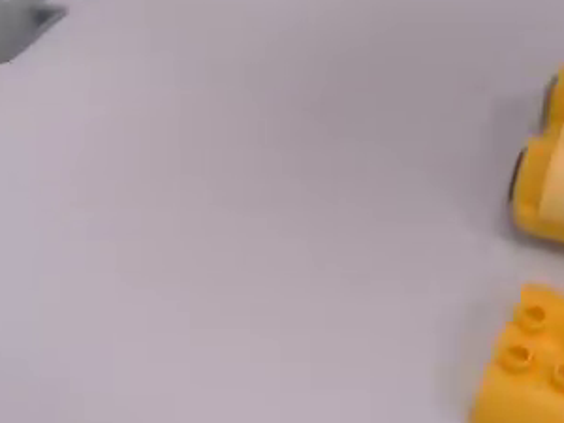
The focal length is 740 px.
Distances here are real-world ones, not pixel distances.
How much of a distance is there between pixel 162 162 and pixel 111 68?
0.323ft

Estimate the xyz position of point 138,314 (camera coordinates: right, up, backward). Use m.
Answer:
(-0.059, -0.042, -0.304)

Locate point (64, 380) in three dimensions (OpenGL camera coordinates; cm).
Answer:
(-8.5, -6.5, -28.9)

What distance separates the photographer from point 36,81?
17.15 inches

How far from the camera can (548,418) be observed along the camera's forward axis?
0.226m

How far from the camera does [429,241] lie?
11.84 inches

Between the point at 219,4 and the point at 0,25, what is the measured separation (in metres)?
0.168

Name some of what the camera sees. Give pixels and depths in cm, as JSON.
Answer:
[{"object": "studded block", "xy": [548, 384], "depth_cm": 23.0}]

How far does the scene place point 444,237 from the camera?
300 millimetres

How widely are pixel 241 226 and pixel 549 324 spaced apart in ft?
0.448

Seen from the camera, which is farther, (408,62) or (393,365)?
(408,62)

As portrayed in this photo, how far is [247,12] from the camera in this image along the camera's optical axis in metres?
0.442

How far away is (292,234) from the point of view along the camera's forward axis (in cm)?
31.7

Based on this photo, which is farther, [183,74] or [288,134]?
[183,74]

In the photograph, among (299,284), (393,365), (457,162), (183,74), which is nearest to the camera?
(393,365)

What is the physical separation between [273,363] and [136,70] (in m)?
0.217

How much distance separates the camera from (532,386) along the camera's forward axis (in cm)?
23.0

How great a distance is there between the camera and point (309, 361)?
0.275 meters
